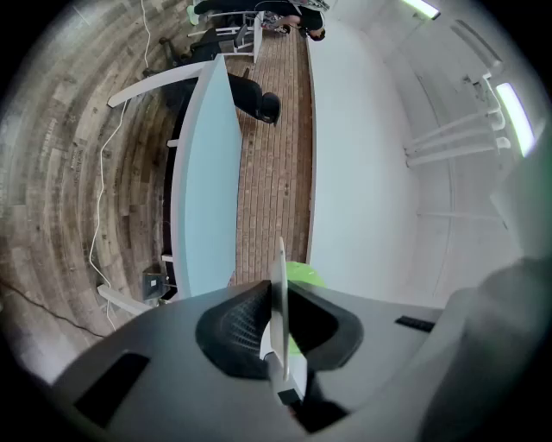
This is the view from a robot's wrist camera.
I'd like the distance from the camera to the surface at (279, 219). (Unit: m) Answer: 1.153
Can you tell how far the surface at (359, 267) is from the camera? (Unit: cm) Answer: 115.0
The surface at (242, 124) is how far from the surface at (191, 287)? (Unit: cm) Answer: 130.0
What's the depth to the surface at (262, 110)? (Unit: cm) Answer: 76.4
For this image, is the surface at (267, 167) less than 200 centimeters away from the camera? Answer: Yes
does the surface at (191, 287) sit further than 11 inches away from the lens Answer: Yes
